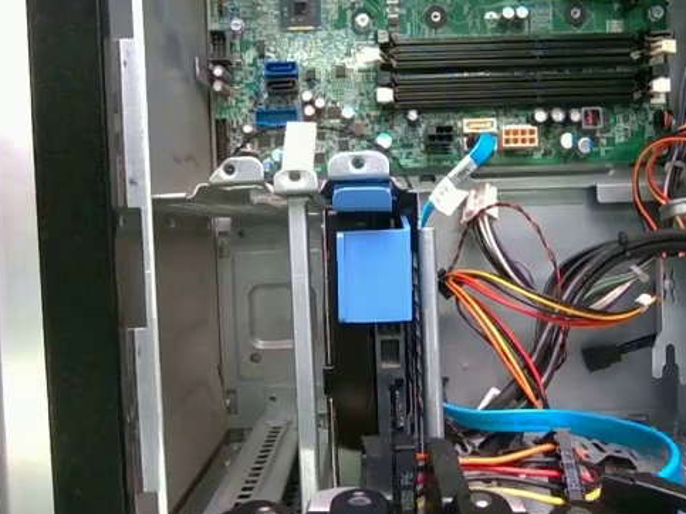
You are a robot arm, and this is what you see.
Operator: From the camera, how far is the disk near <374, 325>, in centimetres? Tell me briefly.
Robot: From where the picture was taken, the disk near <374, 325> is about 16.4 cm away.
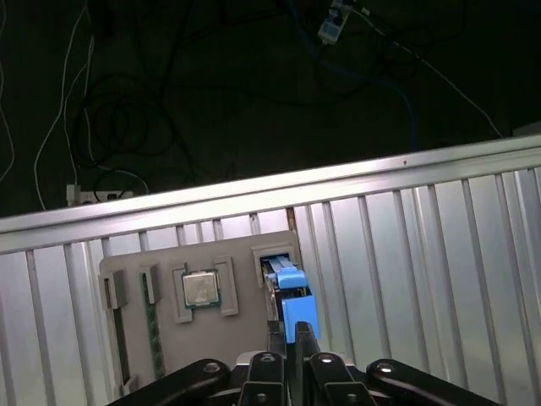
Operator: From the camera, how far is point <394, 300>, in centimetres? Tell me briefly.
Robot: From where the picture was taken, point <394, 300> is about 36.4 cm away.
